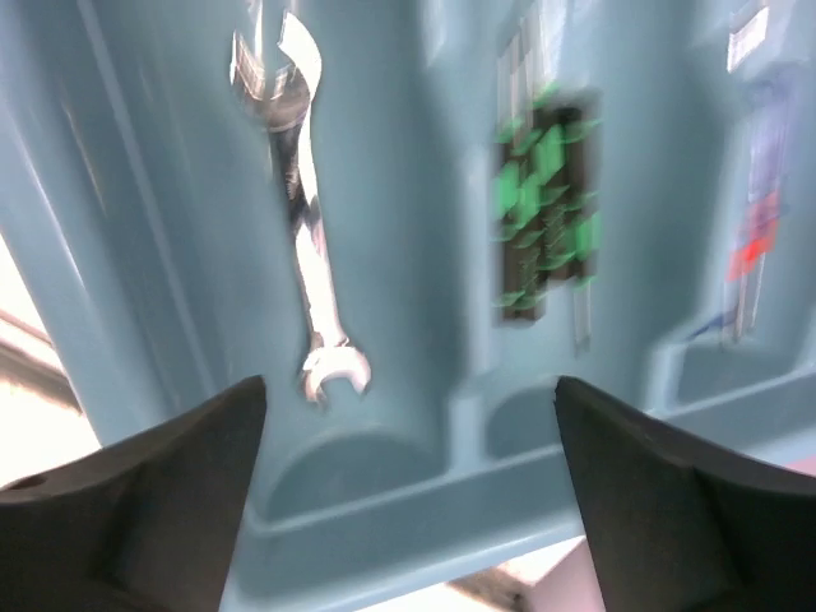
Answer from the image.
Which side of the photo is the green-and-black screwdriver at (548, 211) not on, right or left?
left
Turn this photo upside down. Is the gripper then to the left or right of the silver wrench at (306, 242)?
left
To swap the places of the silver wrench at (306, 242) and the green-and-black screwdriver at (548, 211), which way in the image must the green-and-black screwdriver at (548, 211) move, left or right?
left
